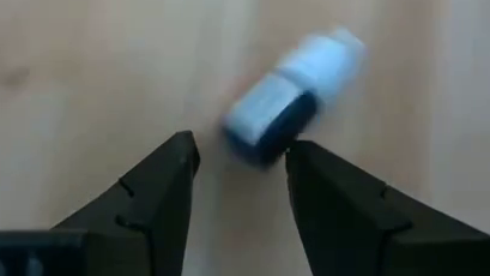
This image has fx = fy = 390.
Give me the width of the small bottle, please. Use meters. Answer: About 0.017m across.
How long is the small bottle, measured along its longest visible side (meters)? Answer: About 0.048m.
